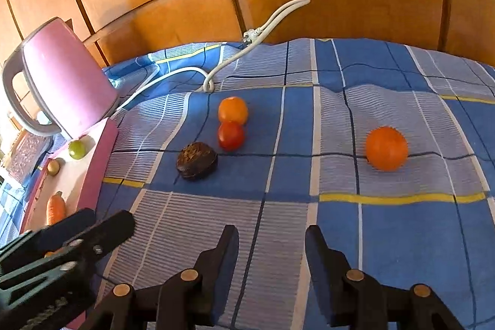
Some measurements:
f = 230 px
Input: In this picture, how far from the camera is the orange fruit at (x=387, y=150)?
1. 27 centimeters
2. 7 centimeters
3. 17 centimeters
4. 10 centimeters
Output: 3.
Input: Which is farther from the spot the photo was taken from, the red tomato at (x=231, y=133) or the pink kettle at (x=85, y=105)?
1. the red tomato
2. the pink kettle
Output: 2.
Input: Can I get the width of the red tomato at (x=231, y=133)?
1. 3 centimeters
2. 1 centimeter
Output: 1.
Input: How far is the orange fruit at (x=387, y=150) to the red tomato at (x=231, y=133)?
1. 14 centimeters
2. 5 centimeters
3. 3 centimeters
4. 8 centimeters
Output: 1.
